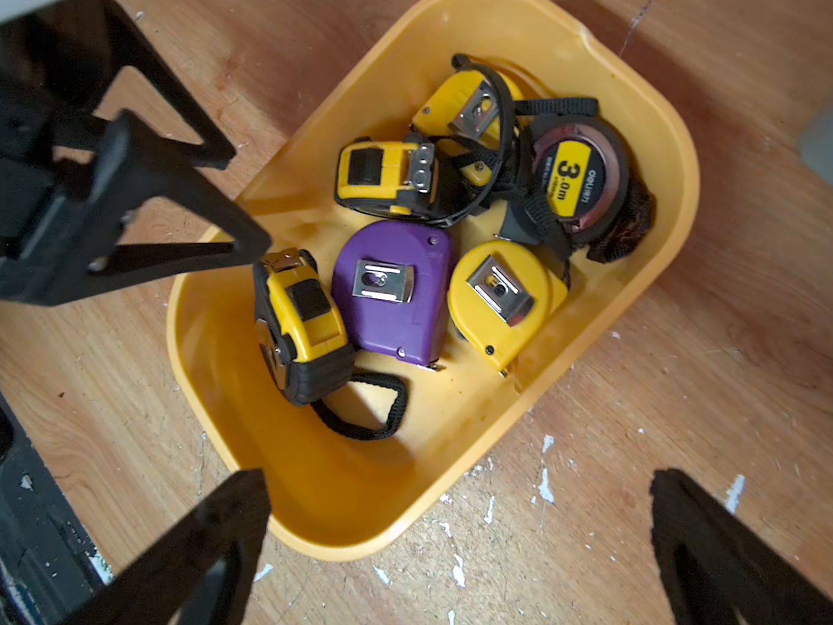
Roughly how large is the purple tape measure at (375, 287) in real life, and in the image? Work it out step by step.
Physical size ≈ 6.5 cm
Edges: (332, 281), (445, 298)
Apparent size = √((445 − 332)² + (298 − 281)²) = 114 px
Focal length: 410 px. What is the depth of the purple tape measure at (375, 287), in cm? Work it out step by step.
Depth = focal length × physical size ÷ apparent size = 410 × 6.5 ÷ 114 = 23.4 cm
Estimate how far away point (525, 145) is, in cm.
20.7
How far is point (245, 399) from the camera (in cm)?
22.7
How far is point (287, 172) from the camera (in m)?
0.223
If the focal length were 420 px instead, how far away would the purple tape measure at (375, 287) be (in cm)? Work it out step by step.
Depth = focal length × physical size ÷ apparent size = 420 × 6.5 ÷ 114 = 23.9 cm
